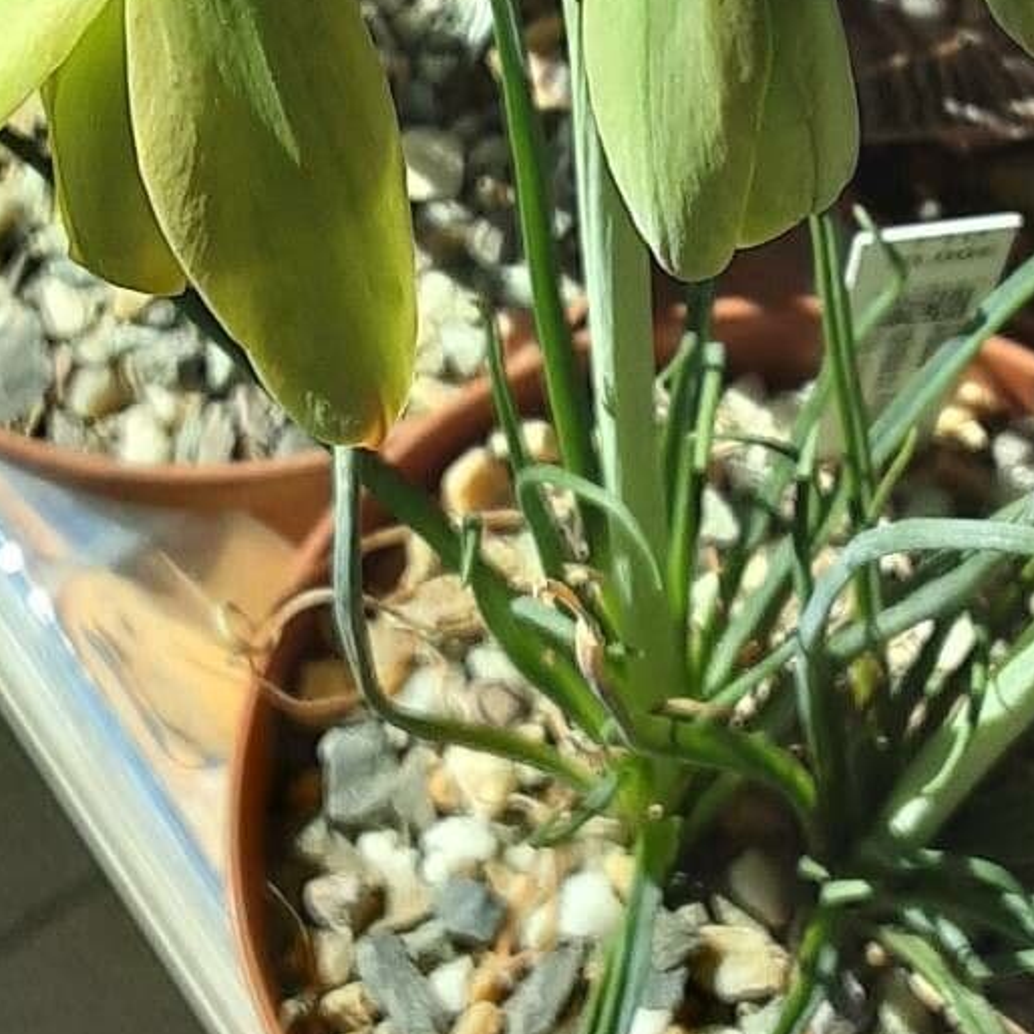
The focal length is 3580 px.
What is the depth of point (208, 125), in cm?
14.2
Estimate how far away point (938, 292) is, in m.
0.225
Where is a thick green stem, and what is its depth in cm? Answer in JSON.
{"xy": [602, 204], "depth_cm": 17.6}
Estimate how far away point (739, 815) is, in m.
0.223
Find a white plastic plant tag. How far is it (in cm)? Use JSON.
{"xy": [918, 296], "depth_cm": 22.4}
